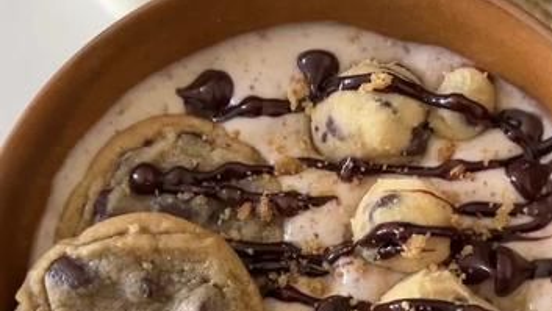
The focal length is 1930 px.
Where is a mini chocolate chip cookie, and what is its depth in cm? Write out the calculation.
Location: (179, 180)
Endpoints: (85, 175), (279, 186)
Size in the image = √((279 − 85)² + (186 − 175)²) = 194 px
Actual size ≈ 4.7 cm
Depth = focal length × actual size / size in the image = 1930 × 4.7 / 194 = 46.8 cm
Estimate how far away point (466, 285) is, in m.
0.458
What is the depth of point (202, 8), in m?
0.468
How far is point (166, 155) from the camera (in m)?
0.467
